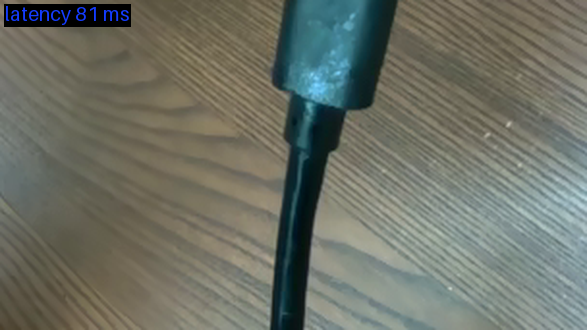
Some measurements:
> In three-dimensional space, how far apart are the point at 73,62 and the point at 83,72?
11 millimetres
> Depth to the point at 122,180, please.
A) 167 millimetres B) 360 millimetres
B
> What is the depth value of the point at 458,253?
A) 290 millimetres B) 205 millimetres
A
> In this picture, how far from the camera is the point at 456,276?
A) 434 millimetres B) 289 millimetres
B
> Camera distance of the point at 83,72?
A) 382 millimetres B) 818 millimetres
A
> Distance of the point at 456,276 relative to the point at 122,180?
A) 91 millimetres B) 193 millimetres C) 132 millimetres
B
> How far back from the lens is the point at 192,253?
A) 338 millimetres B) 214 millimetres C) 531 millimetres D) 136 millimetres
A
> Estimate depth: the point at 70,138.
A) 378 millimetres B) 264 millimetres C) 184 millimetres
A
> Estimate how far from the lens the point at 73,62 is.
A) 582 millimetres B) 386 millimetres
B
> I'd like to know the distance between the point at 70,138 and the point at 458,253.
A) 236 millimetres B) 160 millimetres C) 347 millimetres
A
